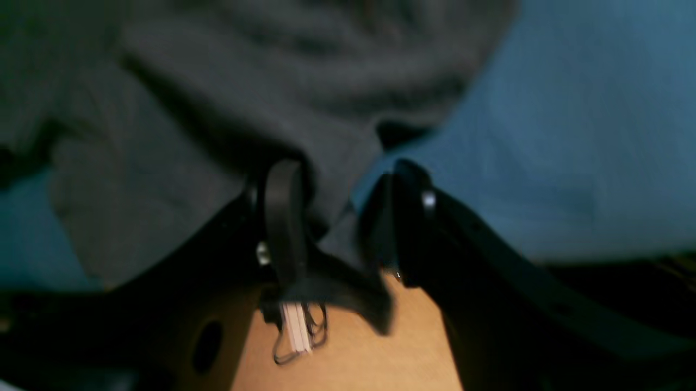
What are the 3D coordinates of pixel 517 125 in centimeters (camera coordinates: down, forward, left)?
(-2.5, 10.4, -5.9)

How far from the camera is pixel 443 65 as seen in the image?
0.095 m

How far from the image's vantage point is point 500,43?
0.102 m

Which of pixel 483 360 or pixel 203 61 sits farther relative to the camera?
pixel 203 61

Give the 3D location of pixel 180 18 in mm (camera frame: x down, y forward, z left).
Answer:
(-63, 104, 59)

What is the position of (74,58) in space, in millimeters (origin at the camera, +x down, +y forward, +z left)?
(-53, 113, 106)

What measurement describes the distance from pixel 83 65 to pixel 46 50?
0.016 metres

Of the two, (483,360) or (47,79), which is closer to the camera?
(483,360)

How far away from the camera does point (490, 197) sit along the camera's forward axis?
0.334 ft

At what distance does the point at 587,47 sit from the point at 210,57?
5.06 inches

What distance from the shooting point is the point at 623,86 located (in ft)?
0.322

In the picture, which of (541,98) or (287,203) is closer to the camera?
(287,203)

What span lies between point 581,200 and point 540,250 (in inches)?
0.91

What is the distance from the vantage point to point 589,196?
104 mm

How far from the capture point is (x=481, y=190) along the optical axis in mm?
101

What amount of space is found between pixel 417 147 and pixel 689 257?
4.07 inches

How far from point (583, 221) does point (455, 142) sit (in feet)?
0.180

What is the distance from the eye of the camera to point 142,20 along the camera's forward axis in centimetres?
10.5

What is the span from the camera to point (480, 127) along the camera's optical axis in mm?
99

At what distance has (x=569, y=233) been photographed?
10.6 centimetres

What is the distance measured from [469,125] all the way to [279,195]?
0.066 meters
